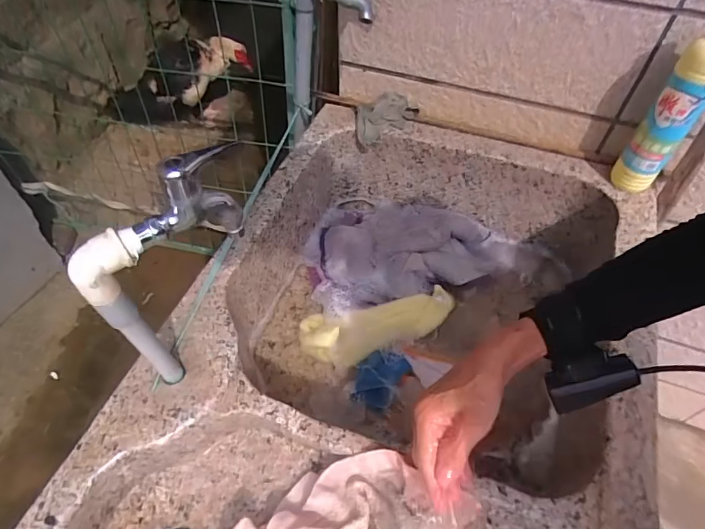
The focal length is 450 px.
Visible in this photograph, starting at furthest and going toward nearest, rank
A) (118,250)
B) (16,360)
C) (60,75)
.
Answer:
1. (60,75)
2. (16,360)
3. (118,250)

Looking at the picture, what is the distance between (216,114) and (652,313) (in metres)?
2.131

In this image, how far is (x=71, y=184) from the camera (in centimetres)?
169.6

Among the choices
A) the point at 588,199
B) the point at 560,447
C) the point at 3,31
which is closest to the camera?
the point at 560,447

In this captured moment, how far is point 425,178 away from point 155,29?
2.006 m

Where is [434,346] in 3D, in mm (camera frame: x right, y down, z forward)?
(128, 127, 706)

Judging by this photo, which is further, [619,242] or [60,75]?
[60,75]

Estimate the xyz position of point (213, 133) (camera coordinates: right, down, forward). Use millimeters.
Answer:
(-666, -630, 2179)

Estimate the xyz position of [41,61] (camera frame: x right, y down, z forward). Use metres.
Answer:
(-1.100, -0.720, 1.609)

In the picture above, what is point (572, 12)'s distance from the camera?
1.891 feet

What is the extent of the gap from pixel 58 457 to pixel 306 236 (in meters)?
1.024

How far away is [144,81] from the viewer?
73.96 inches

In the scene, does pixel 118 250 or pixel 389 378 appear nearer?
pixel 118 250

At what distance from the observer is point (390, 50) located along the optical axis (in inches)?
28.42

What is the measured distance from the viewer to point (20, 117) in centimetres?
150.6

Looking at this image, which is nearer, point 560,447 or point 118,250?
point 118,250

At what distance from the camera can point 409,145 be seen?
0.759 metres

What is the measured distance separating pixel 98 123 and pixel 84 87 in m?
0.137

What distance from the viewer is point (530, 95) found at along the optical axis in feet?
2.248

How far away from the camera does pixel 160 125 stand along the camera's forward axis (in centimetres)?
207.1

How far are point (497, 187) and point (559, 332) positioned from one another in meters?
0.432

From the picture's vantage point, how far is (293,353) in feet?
2.355

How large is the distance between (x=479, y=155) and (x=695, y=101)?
28.0 cm
